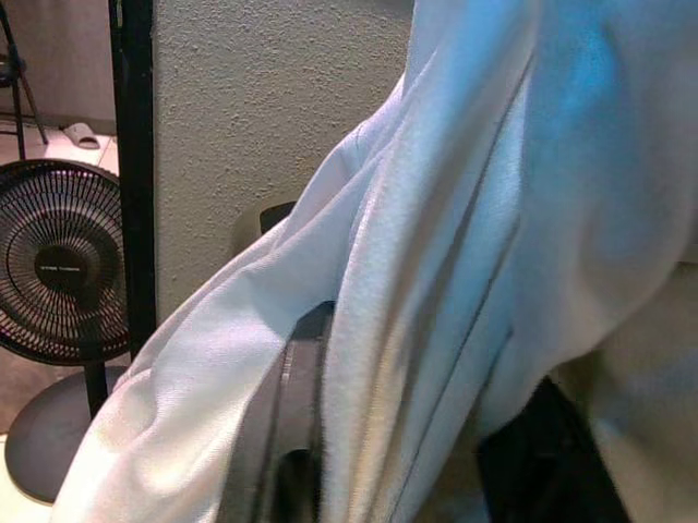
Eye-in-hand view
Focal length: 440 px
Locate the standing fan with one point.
(59, 262)

